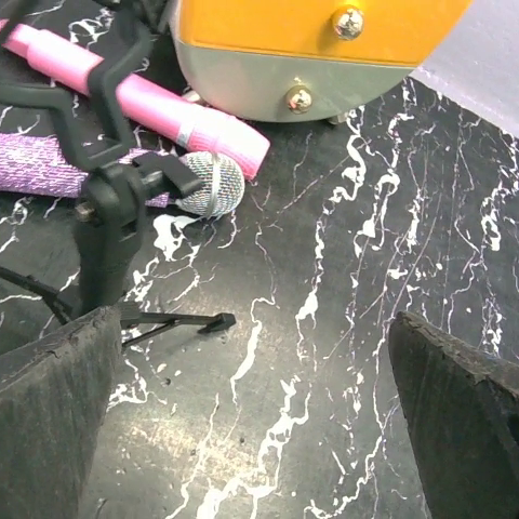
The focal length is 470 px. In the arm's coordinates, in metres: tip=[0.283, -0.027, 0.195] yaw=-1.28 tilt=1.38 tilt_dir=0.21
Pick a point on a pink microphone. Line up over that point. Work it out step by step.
Pink microphone: pixel (207, 130)
Spot straight below the gripper: (154, 415)
Gap right in the picture ≈ 0.012 m
Gap up in the picture ≈ 0.210 m
Picture right, in the arm's axes = (cos(yaw), sin(yaw)) = (cos(-1.28), sin(-1.28)) = (0.287, -0.958)
Picture up, in the arm's axes = (-sin(yaw), cos(yaw)) = (0.958, 0.287)
Move = gap right · picture right + gap up · picture up = 0.012 · (0.287, -0.958) + 0.210 · (0.958, 0.287) = (0.205, 0.049) m
New position = tip + move = (0.283, -0.027) + (0.205, 0.049) = (0.488, 0.022) m
Length of the move = √(0.205² + 0.049²) = 0.211 m
Lined up already (within 0.02 m)? 0.211 ≥ 0.02, so no
